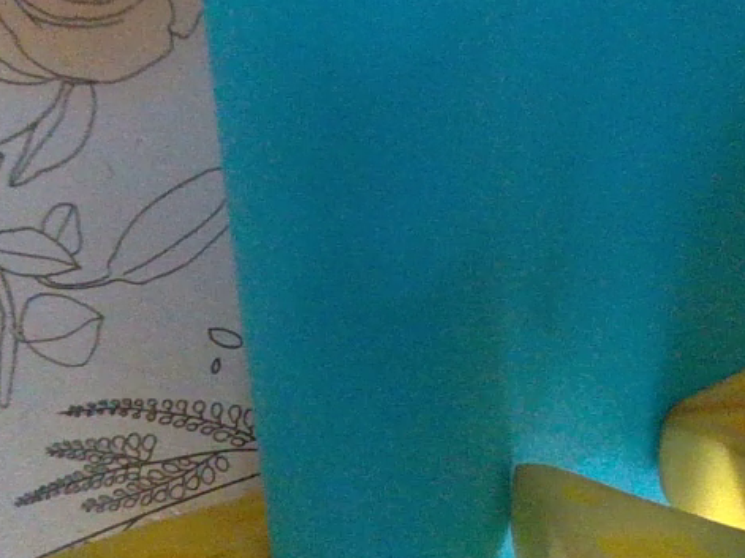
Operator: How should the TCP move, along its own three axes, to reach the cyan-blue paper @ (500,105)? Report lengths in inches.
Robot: right: 0.4, up: 2.3, forward: 0.2
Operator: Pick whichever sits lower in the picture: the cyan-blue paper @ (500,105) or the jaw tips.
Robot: the jaw tips
